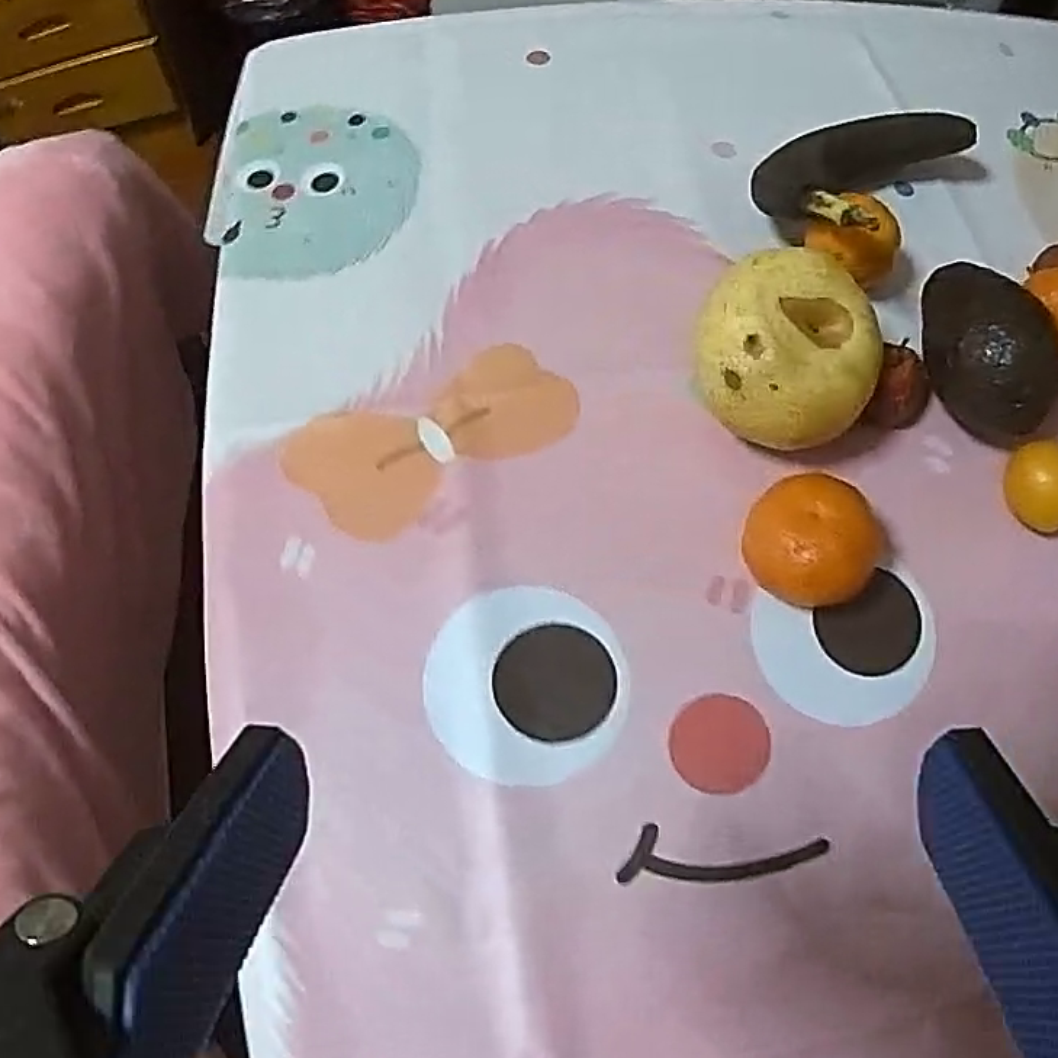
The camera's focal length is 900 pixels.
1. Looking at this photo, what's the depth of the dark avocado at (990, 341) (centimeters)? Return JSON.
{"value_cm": 30.6}
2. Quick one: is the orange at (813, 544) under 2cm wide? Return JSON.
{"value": false}
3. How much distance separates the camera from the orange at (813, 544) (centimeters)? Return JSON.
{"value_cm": 28.4}
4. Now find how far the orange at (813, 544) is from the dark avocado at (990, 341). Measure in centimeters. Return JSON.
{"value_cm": 10.7}
